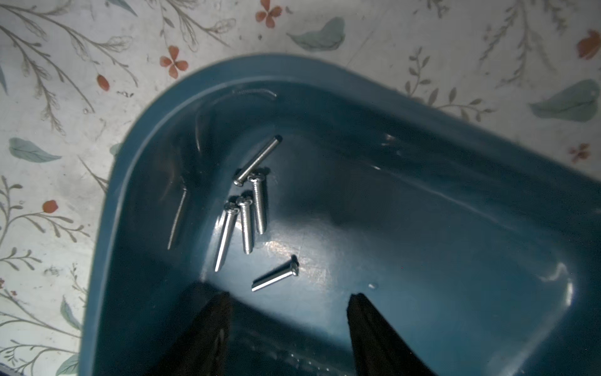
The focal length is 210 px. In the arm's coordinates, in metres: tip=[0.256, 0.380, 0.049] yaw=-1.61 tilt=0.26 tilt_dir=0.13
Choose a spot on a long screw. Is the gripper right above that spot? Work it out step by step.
Long screw: pixel (255, 178)
Where the gripper would land: (297, 258)
Offset right in the image ≈ -0.024 m
Offset up in the image ≈ 0.048 m
Image right, in the arm's axes = (cos(yaw), sin(yaw)) = (cos(-1.61), sin(-1.61)) = (-0.039, -0.999)
Image up, in the arm's axes = (-sin(yaw), cos(yaw)) = (0.999, -0.039)
Move = offset right × image right + offset up × image up = -0.024 × (-0.039, -0.999) + 0.048 × (0.999, -0.039) = (0.049, 0.022) m
Goal = tip + move = (0.256, 0.380) + (0.049, 0.022) = (0.305, 0.402) m
Length of the move = √(0.049² + 0.022²) = 0.054 m
Lined up (within 0.02 m)? 0.054 ≥ 0.02, so no
